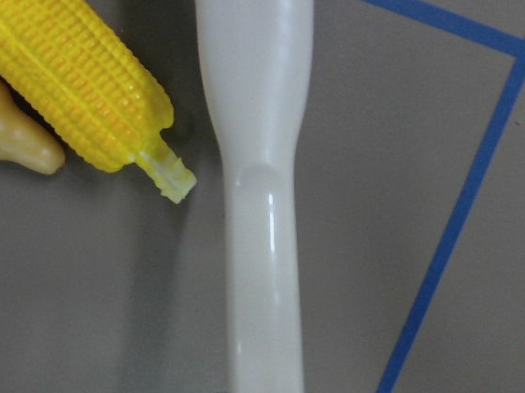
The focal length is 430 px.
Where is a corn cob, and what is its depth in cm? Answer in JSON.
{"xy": [37, 32], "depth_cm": 18.3}
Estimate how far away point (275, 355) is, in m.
0.123
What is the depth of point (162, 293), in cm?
25.7
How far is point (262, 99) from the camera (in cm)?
12.5
